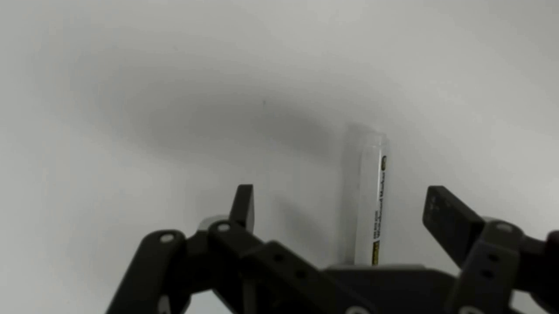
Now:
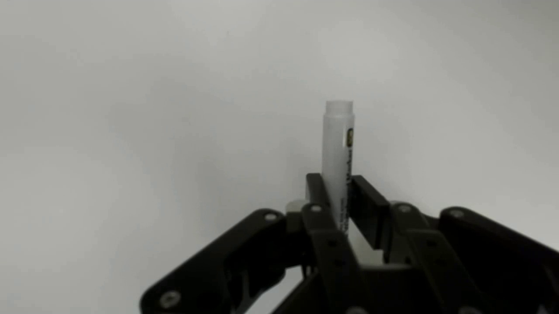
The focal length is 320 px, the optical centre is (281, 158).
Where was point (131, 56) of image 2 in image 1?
[118, 164]
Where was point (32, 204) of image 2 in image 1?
out of view
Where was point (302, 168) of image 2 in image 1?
hidden
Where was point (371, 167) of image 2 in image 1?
hidden
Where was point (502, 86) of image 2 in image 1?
out of view
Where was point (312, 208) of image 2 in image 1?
on the gripper
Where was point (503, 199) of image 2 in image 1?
out of view
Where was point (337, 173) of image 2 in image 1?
moved
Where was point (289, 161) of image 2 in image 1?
hidden
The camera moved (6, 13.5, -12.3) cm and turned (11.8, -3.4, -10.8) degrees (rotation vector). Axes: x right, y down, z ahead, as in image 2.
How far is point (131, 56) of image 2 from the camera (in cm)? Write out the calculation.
Match in image 1: (118, 164)
Lens distortion: small
Corrected for the turn = (118, 164) rotated by (-11.8, 3.4, 10.8) degrees = (134, 201)
Parallax in y = 201 - 56 = 145 px
Pixels from centre = 201 - 158 = 43 px
Depth = (focal length * move down - pixels from centre * move ahead) / parallax = (320 * 13.5 - 43 * (-12.3)) / 145 = (4320 - (-528.9)) / 145 = 4848.9 / 145 = 33.4 cm
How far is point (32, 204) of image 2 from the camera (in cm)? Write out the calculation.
Match in image 1: out of view, so can't triangulate
Depth: about 35.3 cm
